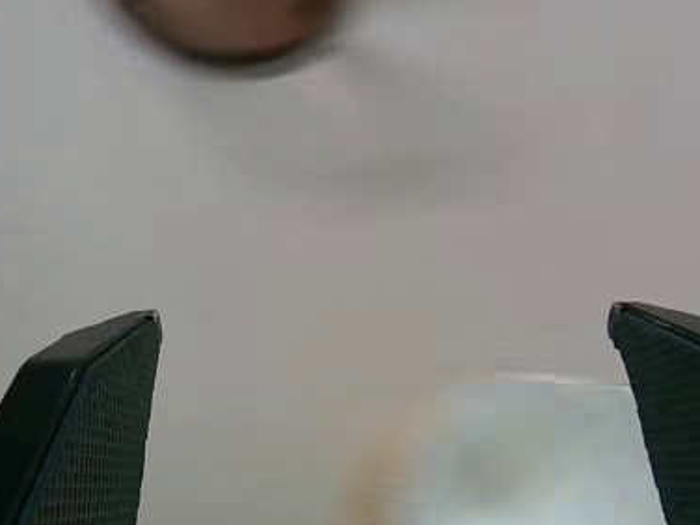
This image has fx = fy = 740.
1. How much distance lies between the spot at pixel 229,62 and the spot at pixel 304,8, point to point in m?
About 0.038 m apart.
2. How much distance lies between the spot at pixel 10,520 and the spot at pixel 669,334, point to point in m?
About 0.076 m apart.
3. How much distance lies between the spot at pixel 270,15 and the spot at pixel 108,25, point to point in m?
About 0.060 m apart.
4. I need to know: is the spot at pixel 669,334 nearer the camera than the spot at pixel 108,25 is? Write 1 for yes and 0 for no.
1
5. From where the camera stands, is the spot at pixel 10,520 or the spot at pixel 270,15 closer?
Looks like the spot at pixel 10,520.
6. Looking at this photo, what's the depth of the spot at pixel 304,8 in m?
Close to 0.277 m.
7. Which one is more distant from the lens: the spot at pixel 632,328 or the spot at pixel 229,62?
That would be the spot at pixel 229,62.
